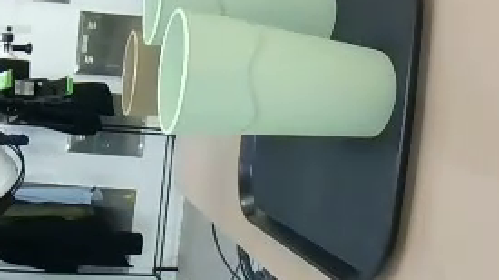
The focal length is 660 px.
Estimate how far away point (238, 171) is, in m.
0.752
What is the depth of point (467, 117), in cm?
36.6
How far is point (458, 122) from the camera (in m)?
0.375
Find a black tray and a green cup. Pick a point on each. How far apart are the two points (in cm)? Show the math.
Black tray: at (323, 195), depth ≈ 55.4 cm
Green cup: at (231, 77), depth ≈ 41.4 cm
Gap across the image ≈ 12.6 cm
Depth gap = 55.4 - 41.4 = 14.0 cm
Straight-line distance = √(gap across the image² + depth gap²) = √(12.6² + 14.0²) = 18.8 cm
